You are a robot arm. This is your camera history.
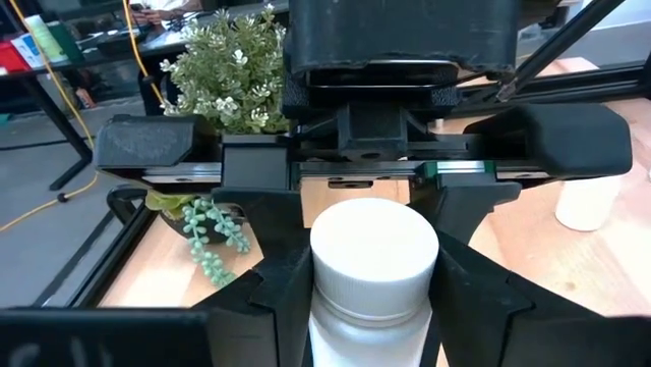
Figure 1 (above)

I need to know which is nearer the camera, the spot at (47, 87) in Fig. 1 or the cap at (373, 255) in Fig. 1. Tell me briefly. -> The cap at (373, 255) in Fig. 1.
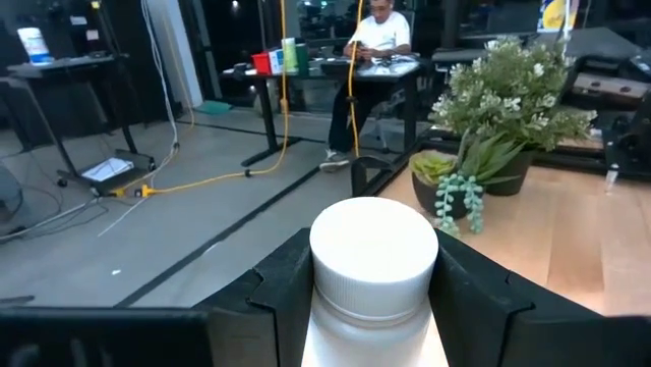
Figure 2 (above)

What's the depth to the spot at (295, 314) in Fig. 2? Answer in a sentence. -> The spot at (295, 314) in Fig. 2 sits about 7.8 centimeters away.
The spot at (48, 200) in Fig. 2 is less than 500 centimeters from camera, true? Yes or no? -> Yes
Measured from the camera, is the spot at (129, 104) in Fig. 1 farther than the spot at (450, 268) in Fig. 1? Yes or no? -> Yes
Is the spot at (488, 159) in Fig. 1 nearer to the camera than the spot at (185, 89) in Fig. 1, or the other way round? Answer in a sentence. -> That's the spot at (488, 159) in Fig. 1.
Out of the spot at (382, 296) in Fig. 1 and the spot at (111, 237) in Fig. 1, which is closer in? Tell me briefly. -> Going with the spot at (382, 296) in Fig. 1.
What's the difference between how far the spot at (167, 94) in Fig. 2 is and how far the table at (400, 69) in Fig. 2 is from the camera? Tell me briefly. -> Approximately 203.4 centimeters.
